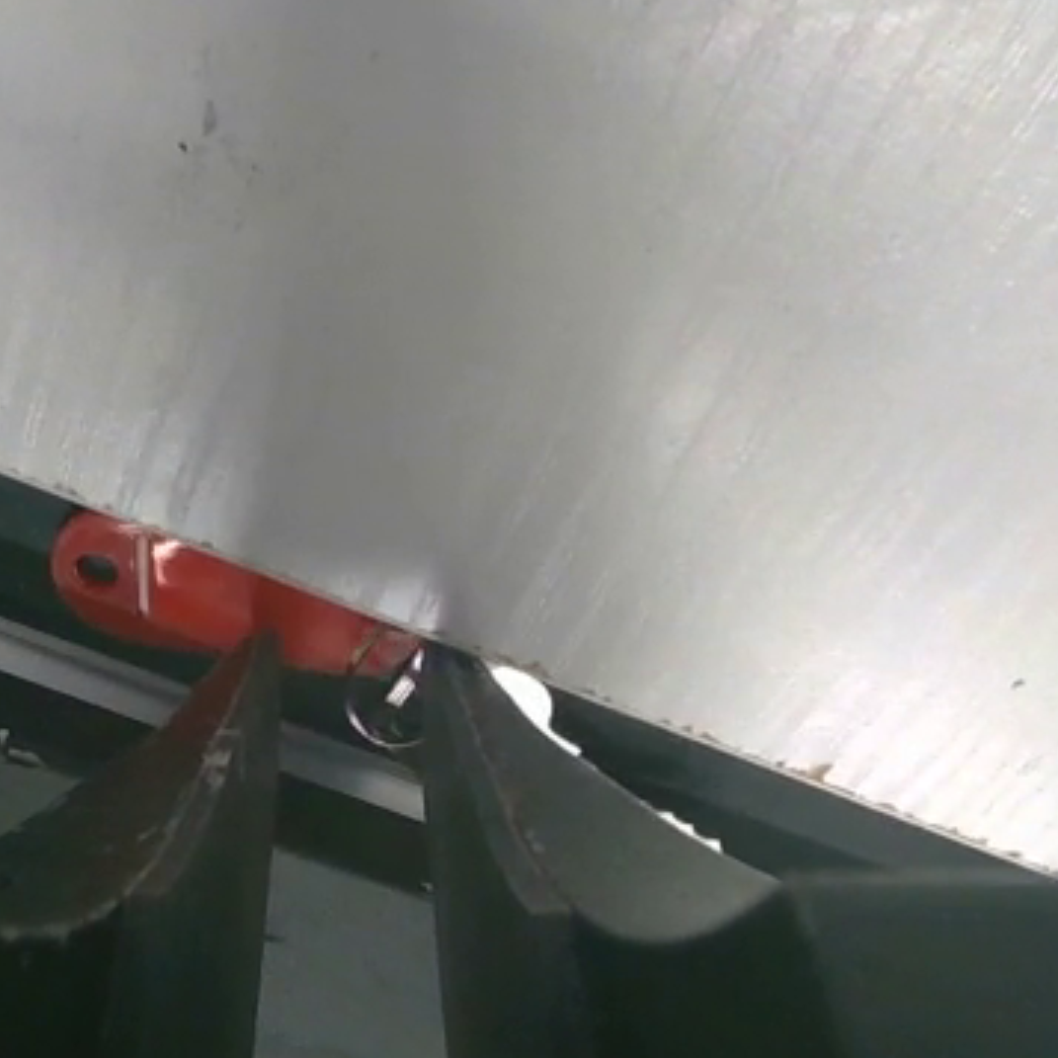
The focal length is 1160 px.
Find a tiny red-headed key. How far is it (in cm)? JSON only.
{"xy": [149, 579], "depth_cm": 12.9}
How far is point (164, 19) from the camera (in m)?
0.10
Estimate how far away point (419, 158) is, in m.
0.10
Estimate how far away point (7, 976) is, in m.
0.04
